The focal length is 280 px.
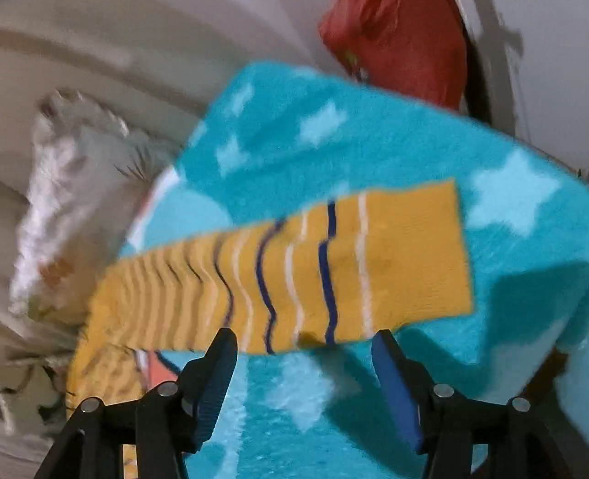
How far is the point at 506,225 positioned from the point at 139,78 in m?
0.418

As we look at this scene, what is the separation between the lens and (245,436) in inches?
5.96

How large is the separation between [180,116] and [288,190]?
26.9 cm

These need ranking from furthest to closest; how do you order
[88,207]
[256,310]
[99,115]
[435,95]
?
[435,95]
[88,207]
[99,115]
[256,310]

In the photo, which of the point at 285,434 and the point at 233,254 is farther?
the point at 233,254

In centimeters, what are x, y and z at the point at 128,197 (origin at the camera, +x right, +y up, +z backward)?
(-25.0, 6.8, -37.0)

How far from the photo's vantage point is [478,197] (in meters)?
0.129

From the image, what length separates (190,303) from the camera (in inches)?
8.98

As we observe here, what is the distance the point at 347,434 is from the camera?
0.401 feet

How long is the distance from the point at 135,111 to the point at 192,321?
0.965 feet

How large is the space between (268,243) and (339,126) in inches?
4.13

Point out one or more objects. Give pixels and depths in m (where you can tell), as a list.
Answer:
- red bag [394, 23]
- blanket [399, 151]: 0.167 m

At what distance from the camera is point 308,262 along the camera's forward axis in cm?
16.6

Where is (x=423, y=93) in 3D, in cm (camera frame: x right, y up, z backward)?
(20.5, 24.2, -37.9)

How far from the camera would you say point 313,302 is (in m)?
0.161

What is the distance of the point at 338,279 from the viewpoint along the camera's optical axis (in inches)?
6.15

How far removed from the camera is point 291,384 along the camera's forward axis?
0.151 metres

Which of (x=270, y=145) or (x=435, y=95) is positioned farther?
(x=435, y=95)
